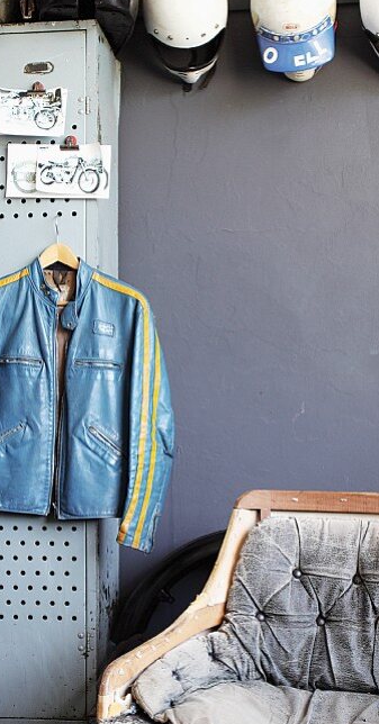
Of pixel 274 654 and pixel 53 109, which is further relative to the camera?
pixel 53 109

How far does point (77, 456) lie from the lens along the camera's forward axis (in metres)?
2.63

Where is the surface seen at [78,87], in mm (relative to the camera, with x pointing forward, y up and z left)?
(2793, 830, 336)

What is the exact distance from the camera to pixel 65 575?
8.91 ft

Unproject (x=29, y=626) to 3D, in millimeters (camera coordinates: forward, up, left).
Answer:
(2727, -811, 489)

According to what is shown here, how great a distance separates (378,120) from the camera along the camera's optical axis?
114 inches

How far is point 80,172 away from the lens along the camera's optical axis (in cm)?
276

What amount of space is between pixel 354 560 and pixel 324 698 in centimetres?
35

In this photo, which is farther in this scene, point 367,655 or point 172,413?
point 172,413

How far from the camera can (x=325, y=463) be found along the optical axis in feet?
9.43

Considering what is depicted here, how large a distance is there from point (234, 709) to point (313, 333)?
1.32 meters

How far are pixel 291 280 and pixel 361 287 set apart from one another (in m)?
0.22

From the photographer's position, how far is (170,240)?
118 inches

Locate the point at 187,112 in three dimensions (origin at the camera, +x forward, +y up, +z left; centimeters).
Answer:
(302, 82, 1)

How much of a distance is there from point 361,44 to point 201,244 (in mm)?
803

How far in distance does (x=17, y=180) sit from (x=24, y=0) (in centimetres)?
56

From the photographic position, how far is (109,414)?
268 cm

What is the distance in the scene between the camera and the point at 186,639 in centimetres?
215

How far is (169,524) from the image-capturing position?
2.94 metres

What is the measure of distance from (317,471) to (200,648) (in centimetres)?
90

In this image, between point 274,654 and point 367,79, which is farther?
point 367,79
